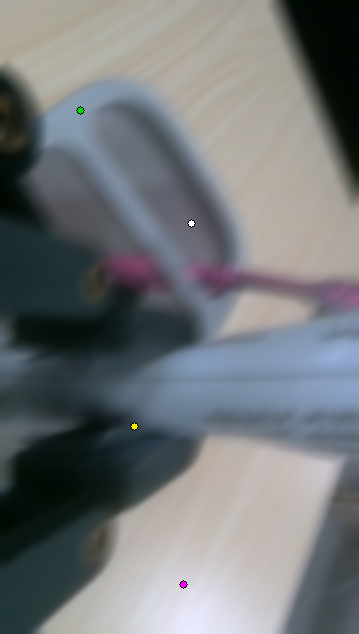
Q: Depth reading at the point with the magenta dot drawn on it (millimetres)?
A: approx. 269mm
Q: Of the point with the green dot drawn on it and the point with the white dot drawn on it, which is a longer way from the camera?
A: the point with the white dot drawn on it
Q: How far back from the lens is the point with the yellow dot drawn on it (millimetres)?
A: approx. 86mm
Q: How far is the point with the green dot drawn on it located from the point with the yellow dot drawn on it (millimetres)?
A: approx. 82mm
